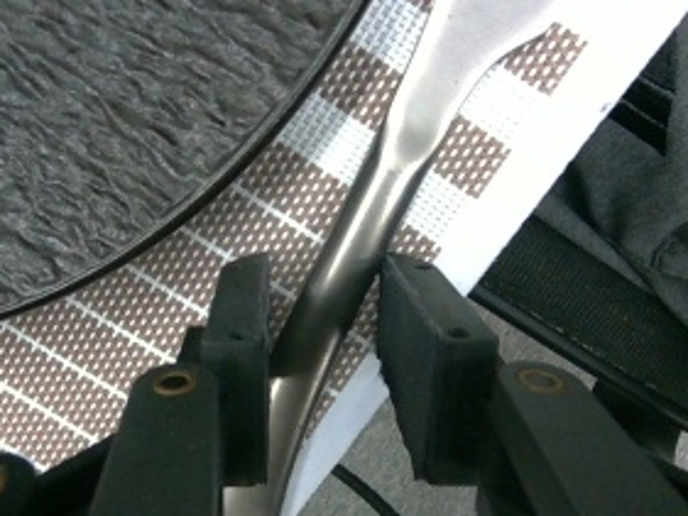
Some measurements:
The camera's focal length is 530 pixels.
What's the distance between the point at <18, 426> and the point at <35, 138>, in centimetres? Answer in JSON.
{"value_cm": 6.6}
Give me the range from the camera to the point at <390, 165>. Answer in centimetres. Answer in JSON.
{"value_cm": 10.3}
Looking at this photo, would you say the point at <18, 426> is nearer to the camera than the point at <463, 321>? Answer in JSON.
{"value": false}
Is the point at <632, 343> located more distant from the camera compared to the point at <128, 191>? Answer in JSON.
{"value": true}
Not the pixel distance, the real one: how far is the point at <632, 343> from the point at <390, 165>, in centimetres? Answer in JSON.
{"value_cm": 21.1}
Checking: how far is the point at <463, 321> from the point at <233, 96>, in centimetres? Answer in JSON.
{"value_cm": 4.7}
